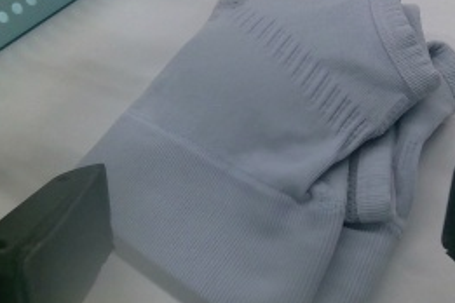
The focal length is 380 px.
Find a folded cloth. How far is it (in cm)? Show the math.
Pixel: (283, 164)
Opposite edges: (181, 302), (404, 3)
Span in pixels = √((404 - 181)² + (302 - 3)²) = 373 px
True span ≈ 17.3 cm
Distance from the camera = focal length × true span / span in pixels = 380 × 17.3 / 373 = 17.6 cm
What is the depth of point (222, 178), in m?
0.170
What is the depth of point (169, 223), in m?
0.167
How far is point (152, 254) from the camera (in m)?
0.162
